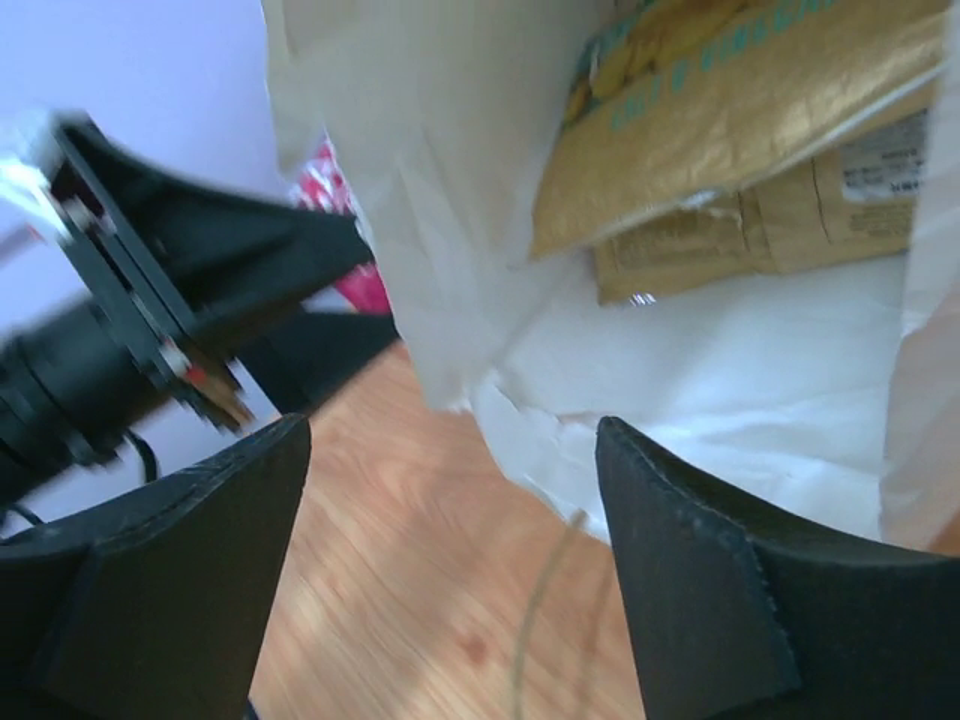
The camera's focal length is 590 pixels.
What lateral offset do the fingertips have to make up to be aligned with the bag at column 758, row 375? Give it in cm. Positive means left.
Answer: -13.3
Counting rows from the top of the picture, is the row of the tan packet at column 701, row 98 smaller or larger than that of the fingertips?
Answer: smaller
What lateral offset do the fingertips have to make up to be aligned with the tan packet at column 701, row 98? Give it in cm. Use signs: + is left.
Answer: -8.3
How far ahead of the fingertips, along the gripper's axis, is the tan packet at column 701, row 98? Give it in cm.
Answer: 11.2
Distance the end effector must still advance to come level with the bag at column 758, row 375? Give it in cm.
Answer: 8.1
